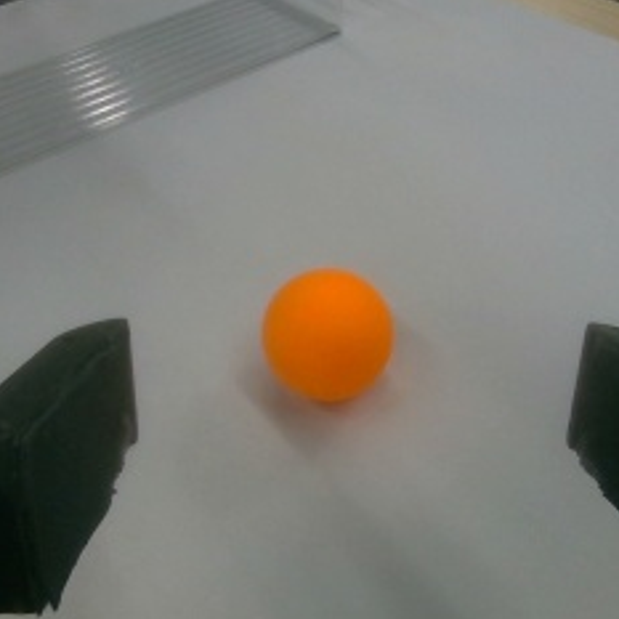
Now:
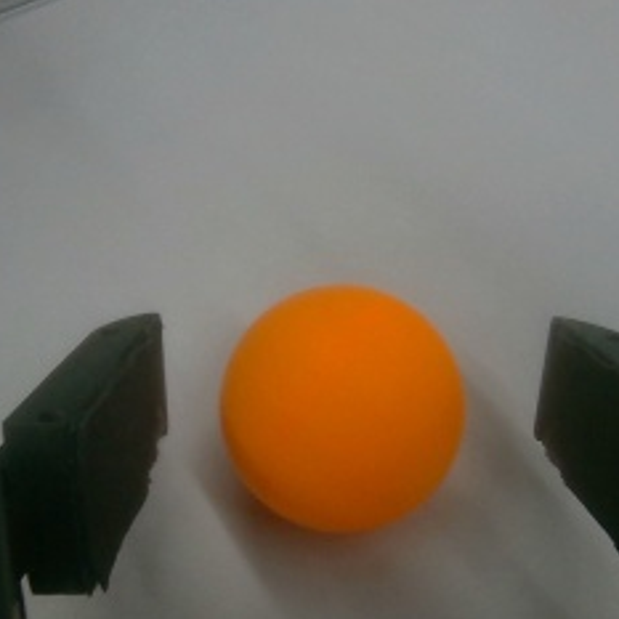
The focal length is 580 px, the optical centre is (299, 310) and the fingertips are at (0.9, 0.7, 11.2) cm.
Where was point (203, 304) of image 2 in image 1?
[240, 312]
